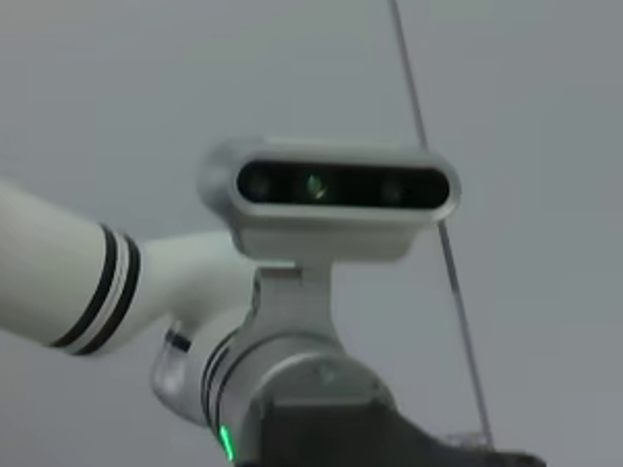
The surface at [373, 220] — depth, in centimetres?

The surface at [373, 220] sits about 41.5 cm away.

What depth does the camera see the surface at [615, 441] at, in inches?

About 33.2 in.

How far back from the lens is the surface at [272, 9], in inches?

Looks like 31.8 in.

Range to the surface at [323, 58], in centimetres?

That's 81.1 cm.

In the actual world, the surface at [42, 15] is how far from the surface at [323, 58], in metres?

It's about 0.181 m.

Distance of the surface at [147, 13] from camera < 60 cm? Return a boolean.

False

